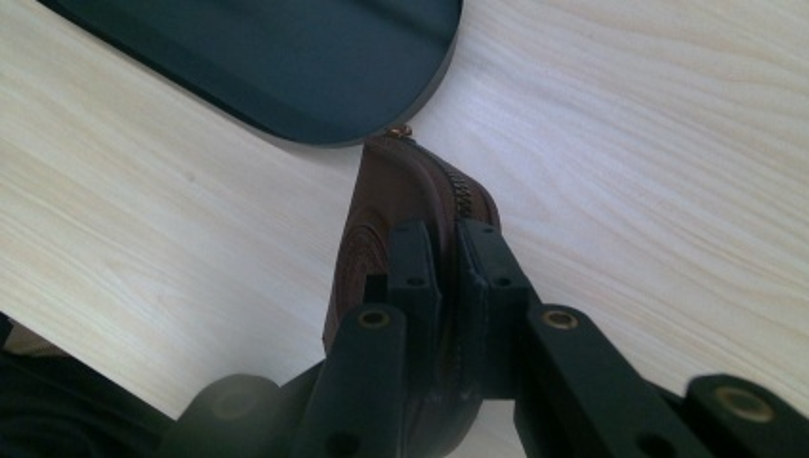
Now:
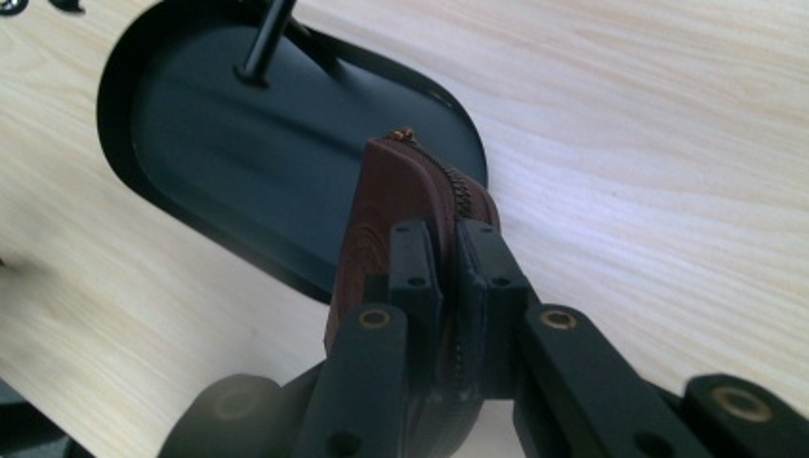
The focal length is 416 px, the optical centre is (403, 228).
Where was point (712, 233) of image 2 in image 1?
[682, 82]
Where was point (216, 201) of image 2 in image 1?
[140, 22]
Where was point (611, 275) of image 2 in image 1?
[579, 122]
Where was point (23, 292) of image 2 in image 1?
out of view
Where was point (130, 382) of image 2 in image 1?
[43, 234]
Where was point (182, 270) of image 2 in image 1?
[100, 105]
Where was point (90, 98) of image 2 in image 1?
out of view
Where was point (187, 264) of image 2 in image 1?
[107, 98]
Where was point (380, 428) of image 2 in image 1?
on the gripper
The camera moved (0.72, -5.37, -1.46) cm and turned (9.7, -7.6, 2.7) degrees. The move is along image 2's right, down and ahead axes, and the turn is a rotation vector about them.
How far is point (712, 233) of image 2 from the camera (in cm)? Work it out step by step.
Same point in image 1: (682, 82)
Lens distortion: small
Corrected for the turn = (682, 82) rotated by (-9.7, 7.6, -2.7) degrees = (747, 132)
Disparity in y = 132 − 233 = -101 px
Pixels from centre = 132 − 228 = -96 px
Depth = (focal length × move down − pixels from centre × move ahead) ÷ disparity = (416 × (-5.37) − (-96) × (-1.46)) ÷ (-101) = (-2233.92 − 140.16) ÷ (-101) = -2374.08 ÷ (-101) = 23.5 cm
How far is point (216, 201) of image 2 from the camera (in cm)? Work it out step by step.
Same point in image 1: (140, 22)
Lens distortion: small
Corrected for the turn = (140, 22) rotated by (-9.7, 7.6, -2.7) degrees = (218, 124)
Disparity in y = 124 − 201 = -77 px
Pixels from centre = 124 − 228 = -104 px
Depth = (focal length × move down − pixels from centre × move ahead) ÷ disparity = (416 × (-5.37) − (-104) × (-1.46)) ÷ (-77) = (-2233.92 − 151.84) ÷ (-77) = -2385.76 ÷ (-77) = 31.0 cm
